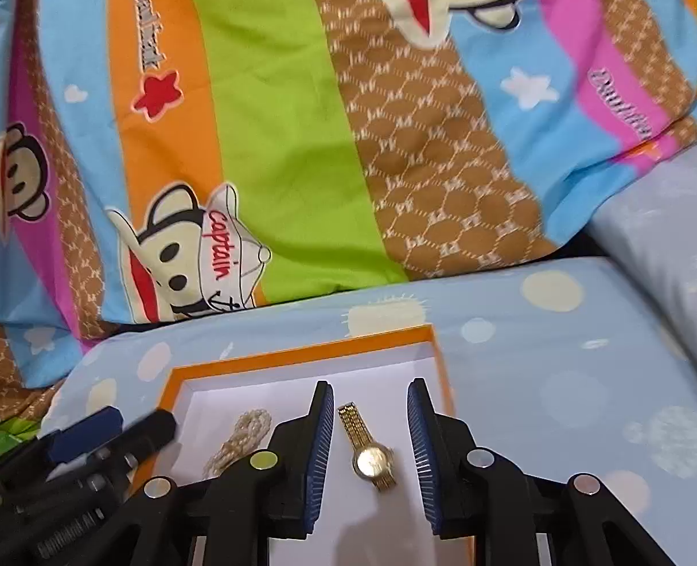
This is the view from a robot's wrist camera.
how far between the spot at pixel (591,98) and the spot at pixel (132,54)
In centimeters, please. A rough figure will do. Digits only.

58

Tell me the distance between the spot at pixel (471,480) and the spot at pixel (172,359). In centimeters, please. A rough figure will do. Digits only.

32

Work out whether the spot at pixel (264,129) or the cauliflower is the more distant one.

Not found.

